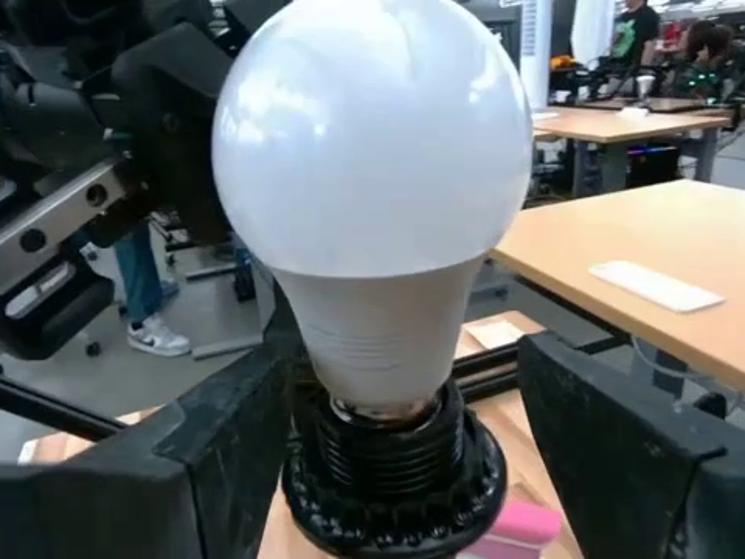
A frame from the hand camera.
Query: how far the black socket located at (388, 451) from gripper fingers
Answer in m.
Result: 0.021
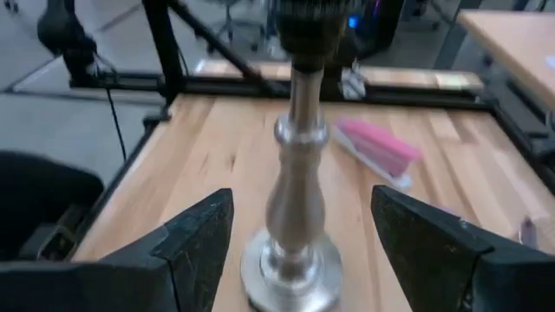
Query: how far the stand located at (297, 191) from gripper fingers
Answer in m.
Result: 0.119
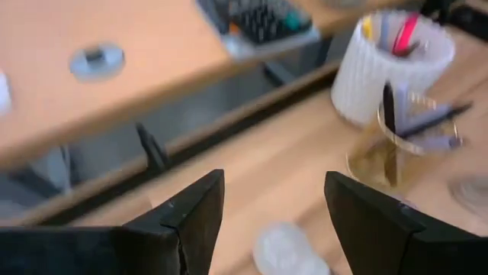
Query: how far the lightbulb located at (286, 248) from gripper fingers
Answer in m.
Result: 0.146
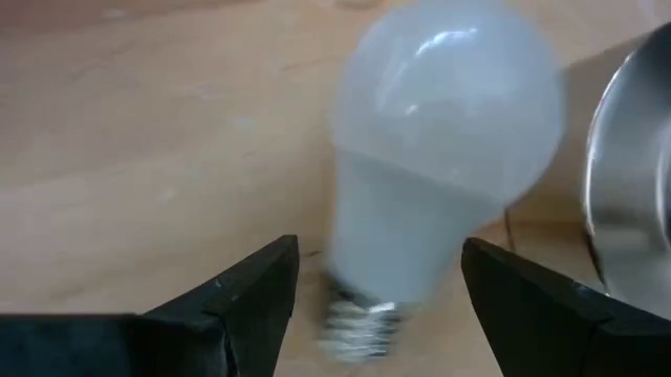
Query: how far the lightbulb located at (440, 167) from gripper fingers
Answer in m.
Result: 0.039
